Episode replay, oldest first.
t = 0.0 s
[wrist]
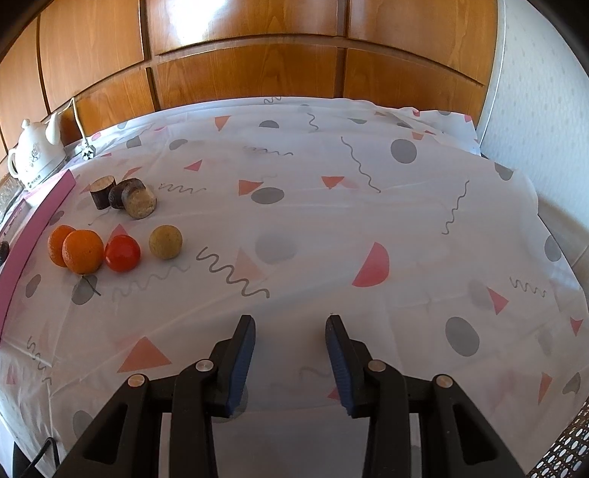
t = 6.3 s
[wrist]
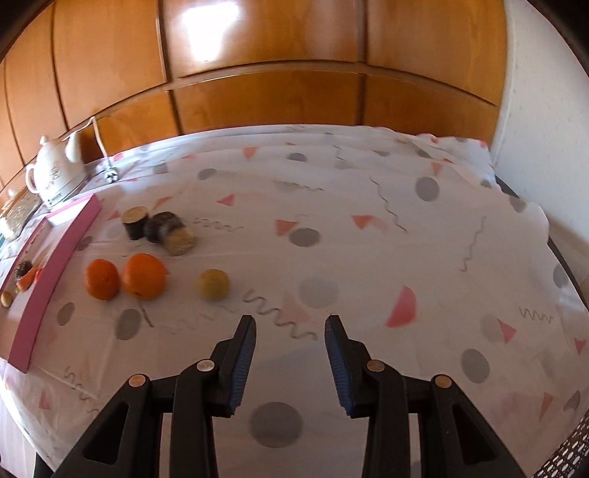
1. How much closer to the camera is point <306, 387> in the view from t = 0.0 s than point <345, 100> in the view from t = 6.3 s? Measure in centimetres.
30.4 cm.
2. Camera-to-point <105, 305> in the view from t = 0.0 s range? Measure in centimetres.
Roughly 12.1 cm.
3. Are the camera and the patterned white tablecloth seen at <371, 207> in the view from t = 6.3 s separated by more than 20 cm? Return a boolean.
True
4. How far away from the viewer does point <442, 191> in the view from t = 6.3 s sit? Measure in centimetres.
Roughly 23.2 cm.
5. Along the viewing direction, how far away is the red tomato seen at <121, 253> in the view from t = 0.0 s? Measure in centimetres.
Roughly 13.7 cm.
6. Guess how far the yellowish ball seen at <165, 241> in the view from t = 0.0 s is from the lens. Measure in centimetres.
Roughly 14.5 cm.
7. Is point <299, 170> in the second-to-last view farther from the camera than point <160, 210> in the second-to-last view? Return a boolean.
True
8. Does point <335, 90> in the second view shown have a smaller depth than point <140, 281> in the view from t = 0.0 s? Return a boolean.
False
